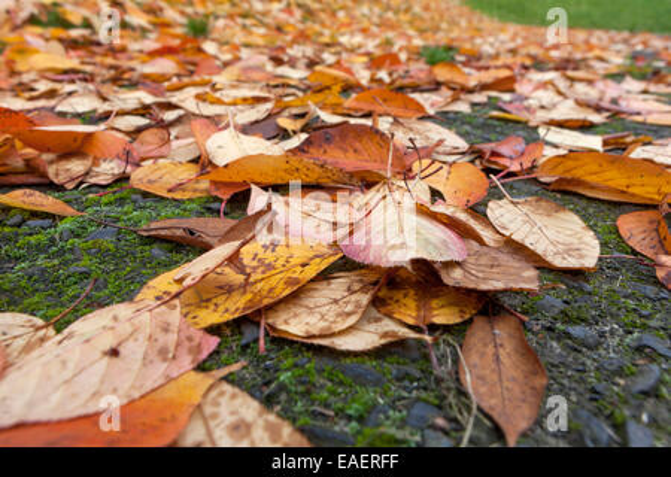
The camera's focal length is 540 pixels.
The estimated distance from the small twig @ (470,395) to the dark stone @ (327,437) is 6 centimeters.
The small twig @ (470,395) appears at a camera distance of 21 centimeters.
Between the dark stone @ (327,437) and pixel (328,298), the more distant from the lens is pixel (328,298).
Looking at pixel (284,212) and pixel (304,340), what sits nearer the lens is pixel (304,340).
